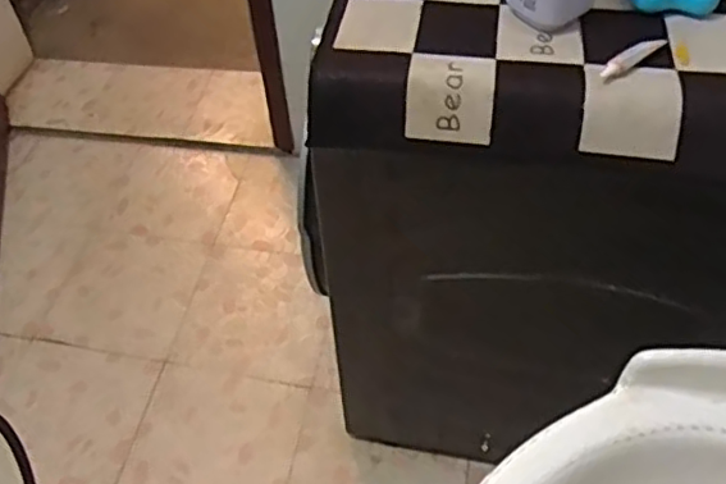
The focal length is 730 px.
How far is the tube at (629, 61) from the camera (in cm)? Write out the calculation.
Opposite edges: (602, 81), (661, 39)
True size ~ 6.7 cm
Apparent size = sqrt((661 - 602)**2 + (81 - 39)**2) = 72 px
Depth = focal length * true size / apparent size = 730 * 6.7 / 72 = 67.9 cm
